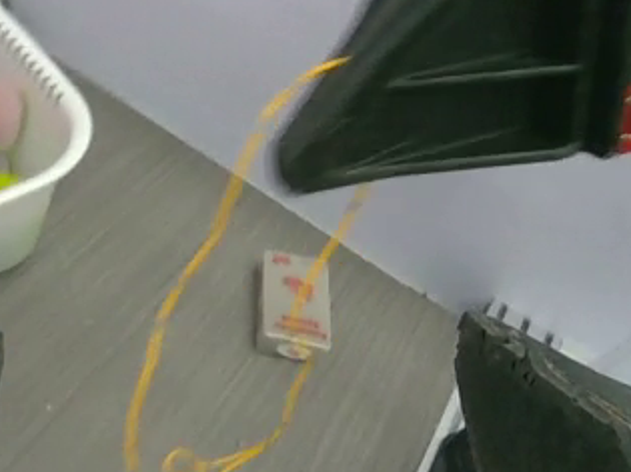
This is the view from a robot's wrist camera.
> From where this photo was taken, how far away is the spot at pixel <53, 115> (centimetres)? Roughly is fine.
68 centimetres
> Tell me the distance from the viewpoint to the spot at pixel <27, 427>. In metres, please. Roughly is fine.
0.61 metres
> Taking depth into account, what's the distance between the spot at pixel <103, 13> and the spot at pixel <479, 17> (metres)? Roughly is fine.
0.81 metres
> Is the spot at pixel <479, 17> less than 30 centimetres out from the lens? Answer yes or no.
yes
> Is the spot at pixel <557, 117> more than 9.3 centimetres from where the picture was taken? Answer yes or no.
yes
